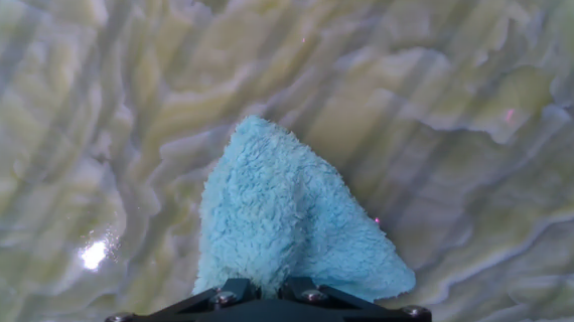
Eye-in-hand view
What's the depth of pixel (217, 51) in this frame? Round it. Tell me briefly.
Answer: Close to 0.26 metres.
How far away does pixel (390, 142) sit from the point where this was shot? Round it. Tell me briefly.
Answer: 0.27 metres or so.
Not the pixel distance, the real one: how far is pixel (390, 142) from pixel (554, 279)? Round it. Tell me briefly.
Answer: Around 0.14 metres, point to point.
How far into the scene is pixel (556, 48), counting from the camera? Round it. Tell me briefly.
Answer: 0.26 metres, roughly.
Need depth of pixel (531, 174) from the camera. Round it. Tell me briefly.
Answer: Depth: 0.28 metres.
